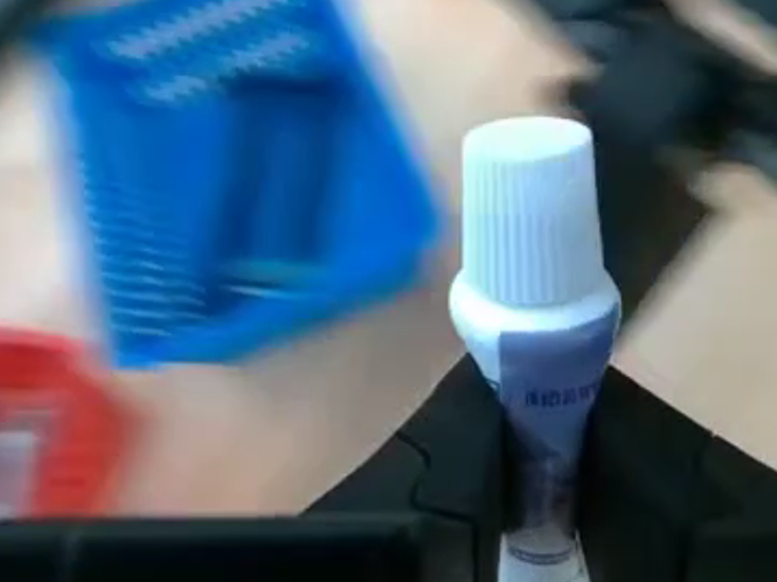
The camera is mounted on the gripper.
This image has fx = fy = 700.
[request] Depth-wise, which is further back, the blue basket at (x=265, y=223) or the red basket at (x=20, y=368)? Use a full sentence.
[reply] Depth comparison of the blue basket at (x=265, y=223) and the red basket at (x=20, y=368): the farther is the blue basket.
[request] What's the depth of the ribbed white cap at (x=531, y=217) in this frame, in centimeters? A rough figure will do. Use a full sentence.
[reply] From the viewpoint of this photo, the ribbed white cap at (x=531, y=217) is 8 centimeters away.
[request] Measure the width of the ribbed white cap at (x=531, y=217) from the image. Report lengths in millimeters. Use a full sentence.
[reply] A gripper closing on the ribbed white cap at (x=531, y=217) needs an opening of about 15 millimeters.
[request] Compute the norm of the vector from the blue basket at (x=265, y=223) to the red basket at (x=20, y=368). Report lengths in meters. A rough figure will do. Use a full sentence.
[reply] In the real scene, the blue basket at (x=265, y=223) and the red basket at (x=20, y=368) are separated by 0.10 meters, point to point.
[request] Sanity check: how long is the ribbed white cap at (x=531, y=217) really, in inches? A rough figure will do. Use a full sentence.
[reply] A ruler laid along the ribbed white cap at (x=531, y=217) would read about 1 inch.
